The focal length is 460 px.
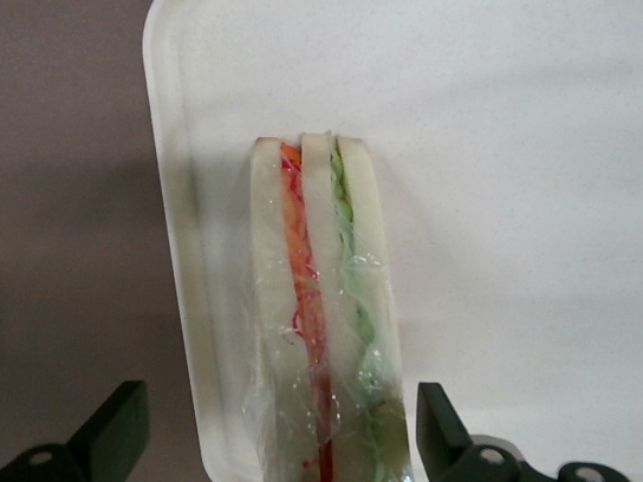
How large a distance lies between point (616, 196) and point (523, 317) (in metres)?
0.068

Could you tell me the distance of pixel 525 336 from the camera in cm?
22.3

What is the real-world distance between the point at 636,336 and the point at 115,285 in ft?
0.842

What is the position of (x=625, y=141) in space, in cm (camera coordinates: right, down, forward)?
(12.8, -4.2, 19.2)

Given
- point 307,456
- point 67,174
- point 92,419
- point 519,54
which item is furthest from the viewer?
point 67,174

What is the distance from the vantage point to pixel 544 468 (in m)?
0.247

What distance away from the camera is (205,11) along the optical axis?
7.25 inches

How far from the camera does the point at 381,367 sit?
14.9 cm

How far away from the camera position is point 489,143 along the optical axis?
195 mm

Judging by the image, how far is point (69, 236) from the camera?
223mm

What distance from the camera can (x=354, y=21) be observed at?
0.601ft

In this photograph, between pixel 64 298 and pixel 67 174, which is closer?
pixel 67 174

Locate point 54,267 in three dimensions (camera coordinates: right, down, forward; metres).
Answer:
(-0.134, 0.013, 0.229)

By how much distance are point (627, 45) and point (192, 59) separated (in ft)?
0.574

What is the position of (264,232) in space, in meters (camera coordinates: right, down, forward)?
(-0.020, -0.003, 0.162)

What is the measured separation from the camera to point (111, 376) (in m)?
0.247

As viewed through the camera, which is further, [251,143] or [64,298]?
[64,298]

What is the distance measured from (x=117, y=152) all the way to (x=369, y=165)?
11.5 centimetres

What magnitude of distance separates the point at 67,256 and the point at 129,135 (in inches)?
2.81

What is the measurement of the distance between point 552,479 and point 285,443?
76 mm

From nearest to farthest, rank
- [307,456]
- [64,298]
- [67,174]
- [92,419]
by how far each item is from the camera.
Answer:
[92,419], [307,456], [67,174], [64,298]

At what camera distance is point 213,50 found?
7.45 inches

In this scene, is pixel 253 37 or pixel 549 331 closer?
pixel 253 37
